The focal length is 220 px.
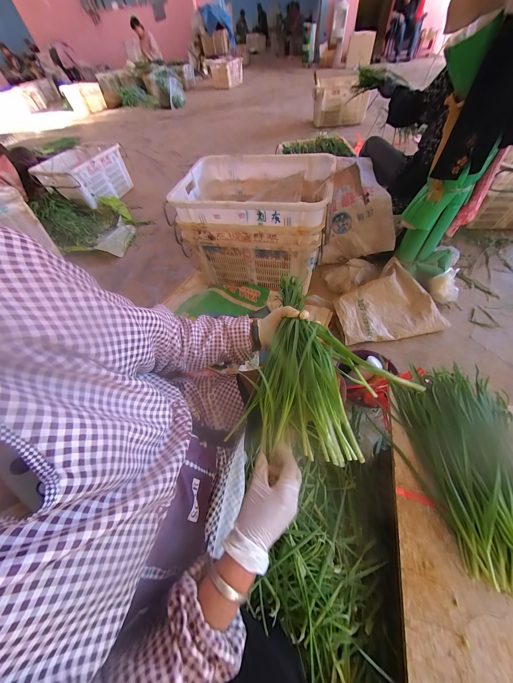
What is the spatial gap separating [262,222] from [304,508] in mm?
962

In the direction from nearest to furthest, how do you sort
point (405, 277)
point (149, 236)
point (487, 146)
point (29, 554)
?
point (29, 554) → point (487, 146) → point (405, 277) → point (149, 236)

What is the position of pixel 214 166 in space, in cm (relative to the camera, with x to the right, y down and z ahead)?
(-21.3, -88.7, 111.6)

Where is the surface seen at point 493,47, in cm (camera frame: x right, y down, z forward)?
(67.5, -83.9, 62.9)

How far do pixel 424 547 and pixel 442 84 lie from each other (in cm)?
181.6

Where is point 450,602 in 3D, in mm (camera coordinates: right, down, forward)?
(348, 468, 396)

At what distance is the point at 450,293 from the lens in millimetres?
1125

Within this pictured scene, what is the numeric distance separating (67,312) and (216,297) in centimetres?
116.3

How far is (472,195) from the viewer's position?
934 mm

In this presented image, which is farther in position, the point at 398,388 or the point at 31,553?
the point at 398,388

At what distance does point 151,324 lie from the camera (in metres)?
0.293

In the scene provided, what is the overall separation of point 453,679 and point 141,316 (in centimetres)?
72.4

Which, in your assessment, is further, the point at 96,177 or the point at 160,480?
the point at 96,177

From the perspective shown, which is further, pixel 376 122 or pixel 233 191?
pixel 376 122

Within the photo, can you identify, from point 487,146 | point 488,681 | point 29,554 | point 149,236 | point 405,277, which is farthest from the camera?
point 149,236

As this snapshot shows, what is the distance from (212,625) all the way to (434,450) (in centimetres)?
53.2

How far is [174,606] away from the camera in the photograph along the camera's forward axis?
9.89 inches

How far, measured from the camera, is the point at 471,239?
1.520 meters

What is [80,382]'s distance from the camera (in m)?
0.210

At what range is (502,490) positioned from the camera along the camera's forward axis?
0.428 m

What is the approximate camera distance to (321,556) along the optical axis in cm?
44.9

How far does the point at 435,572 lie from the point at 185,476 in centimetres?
50.8

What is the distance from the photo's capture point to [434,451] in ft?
1.657
